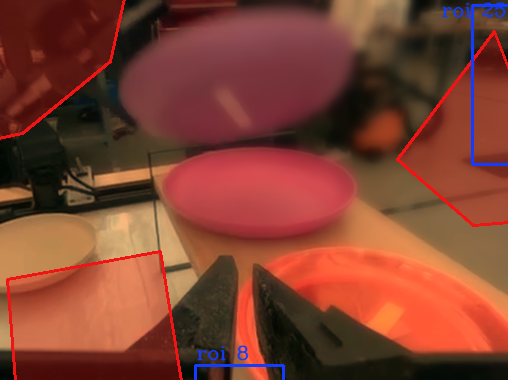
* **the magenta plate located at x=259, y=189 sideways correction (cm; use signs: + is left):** -5
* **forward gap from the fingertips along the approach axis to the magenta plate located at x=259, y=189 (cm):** 31
